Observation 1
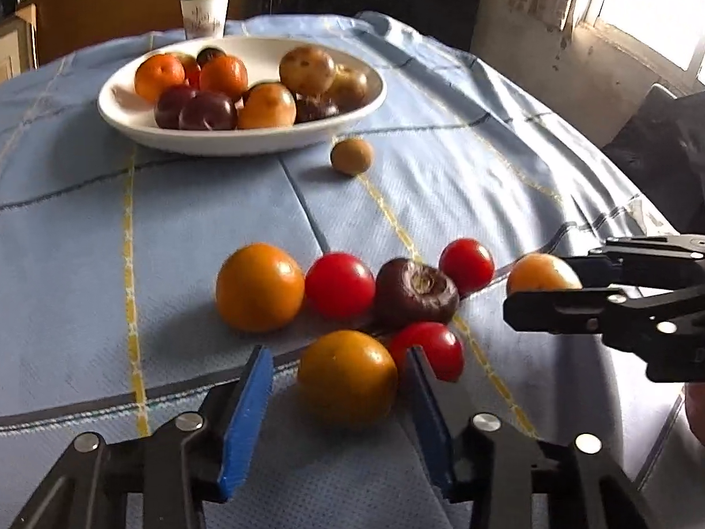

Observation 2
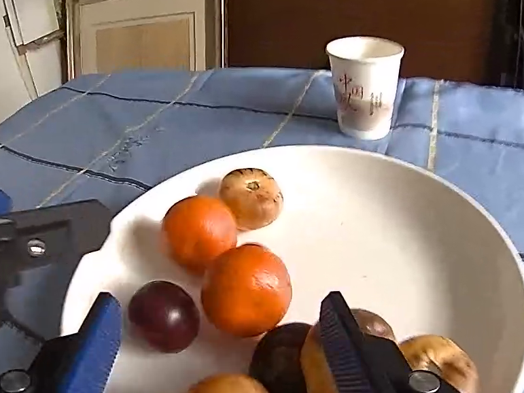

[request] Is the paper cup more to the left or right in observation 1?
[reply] left
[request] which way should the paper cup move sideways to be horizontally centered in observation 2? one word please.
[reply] left
